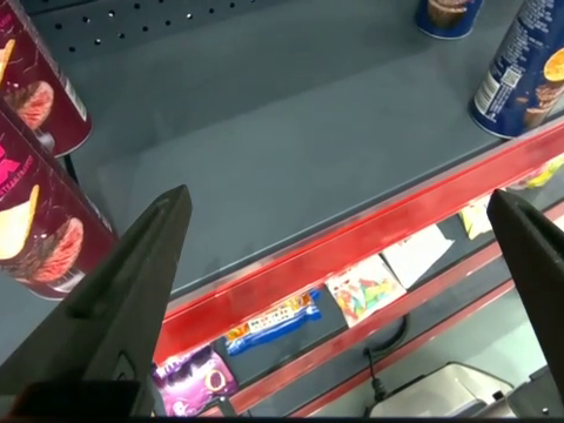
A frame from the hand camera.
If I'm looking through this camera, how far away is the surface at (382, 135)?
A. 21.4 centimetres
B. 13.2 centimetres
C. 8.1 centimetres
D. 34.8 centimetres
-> D.
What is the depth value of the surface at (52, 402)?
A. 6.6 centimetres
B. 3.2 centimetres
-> A.
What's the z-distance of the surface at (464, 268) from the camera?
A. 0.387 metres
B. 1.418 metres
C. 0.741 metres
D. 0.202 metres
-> C.
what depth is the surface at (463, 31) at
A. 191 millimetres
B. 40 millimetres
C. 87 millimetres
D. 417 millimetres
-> D.
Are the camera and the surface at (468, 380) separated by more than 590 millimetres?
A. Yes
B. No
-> A.
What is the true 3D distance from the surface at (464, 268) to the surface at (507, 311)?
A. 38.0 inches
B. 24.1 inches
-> B.
